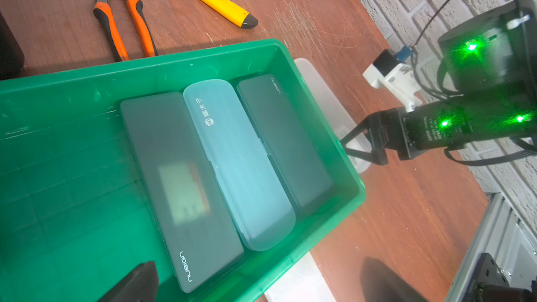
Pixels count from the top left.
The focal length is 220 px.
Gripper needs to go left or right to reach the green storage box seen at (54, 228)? The green storage box seen at (54, 228)? left.
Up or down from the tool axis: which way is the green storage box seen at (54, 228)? Move down.
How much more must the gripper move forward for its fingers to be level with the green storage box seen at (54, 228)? About 8.4 cm, forward only.
